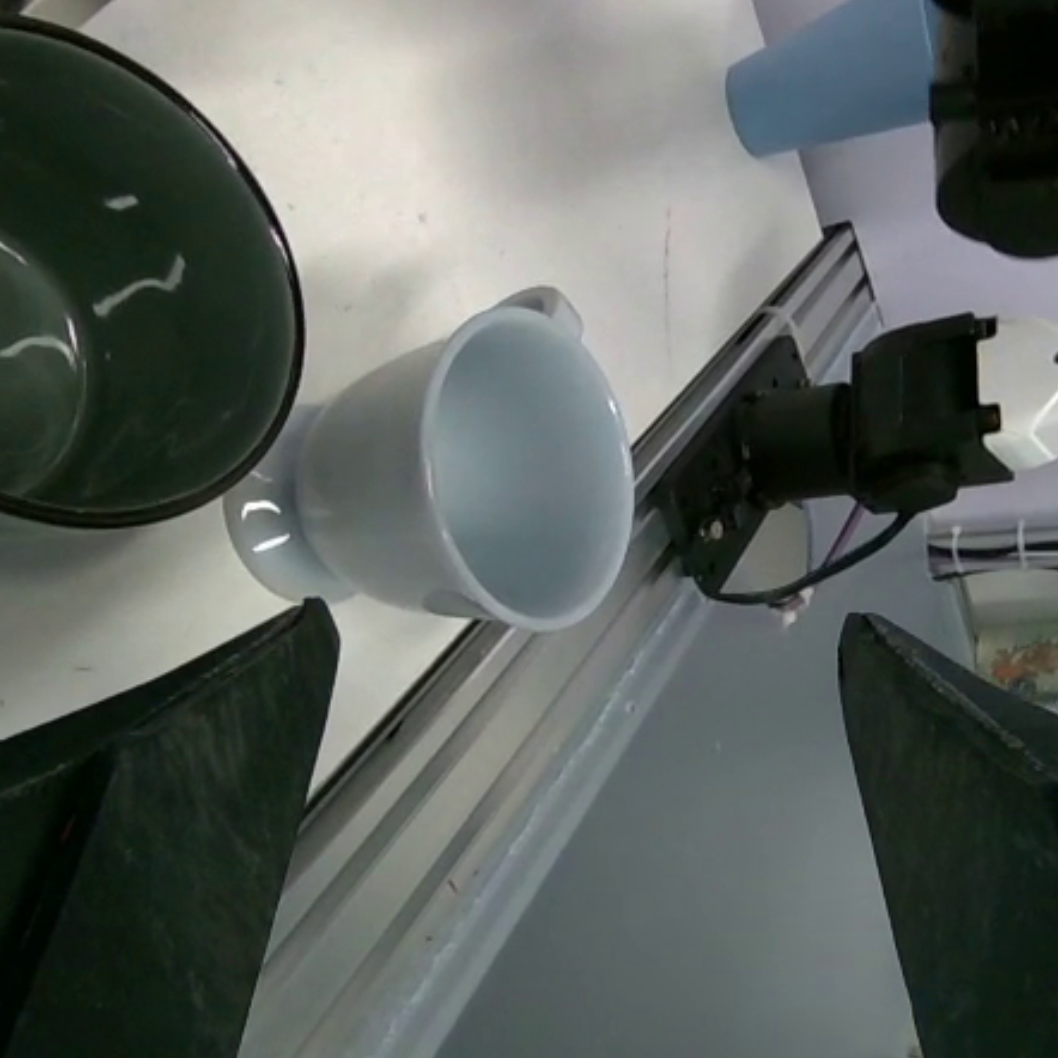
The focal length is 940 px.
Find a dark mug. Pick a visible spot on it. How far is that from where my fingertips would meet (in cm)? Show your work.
Where the fingertips would meet: at (583, 627), depth ≈ 14.9 cm
Dark mug: at (51, 295), depth ≈ 23.0 cm
Ahead = object depth − fingertip depth = 23.0 − 14.9 = 8.1 cm
Right of the fingertips ≈ -13.5 cm
Down from the fingertips ≈ -7.2 cm
Total distance = √(ahead² + right² + down²) = √(8.1² + (-13.5)² + (-7.2)²) = 17.3 cm
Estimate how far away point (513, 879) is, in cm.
36.1
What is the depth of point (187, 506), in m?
0.18
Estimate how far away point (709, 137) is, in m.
0.56
